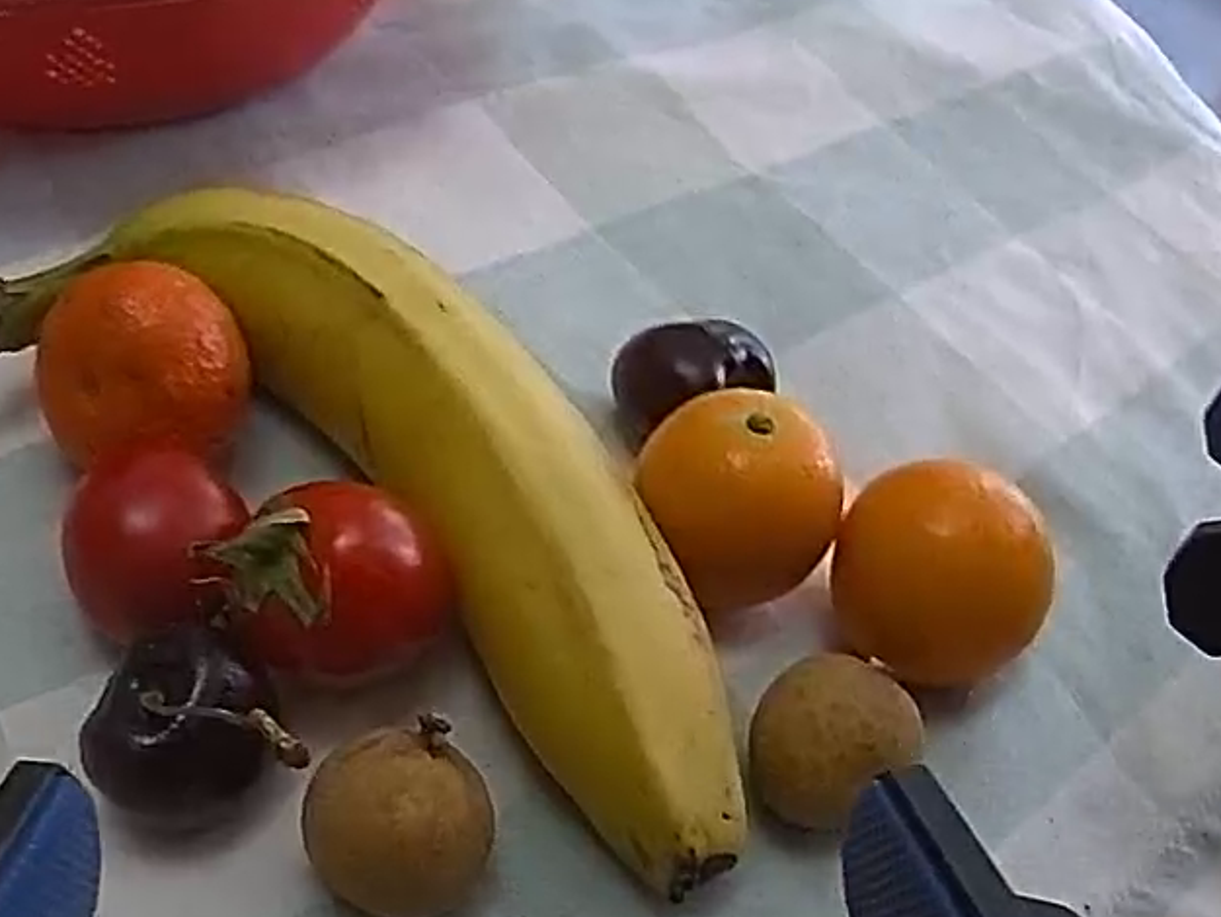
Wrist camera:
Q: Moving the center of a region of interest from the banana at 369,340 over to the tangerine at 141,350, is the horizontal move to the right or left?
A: left
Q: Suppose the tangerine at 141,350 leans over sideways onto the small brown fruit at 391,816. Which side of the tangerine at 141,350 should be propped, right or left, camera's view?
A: right
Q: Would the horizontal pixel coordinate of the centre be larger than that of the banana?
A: yes
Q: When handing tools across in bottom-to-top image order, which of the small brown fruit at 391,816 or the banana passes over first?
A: the small brown fruit
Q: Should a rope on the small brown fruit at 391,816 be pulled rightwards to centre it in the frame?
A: yes
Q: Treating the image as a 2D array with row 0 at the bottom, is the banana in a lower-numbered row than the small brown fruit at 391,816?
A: no
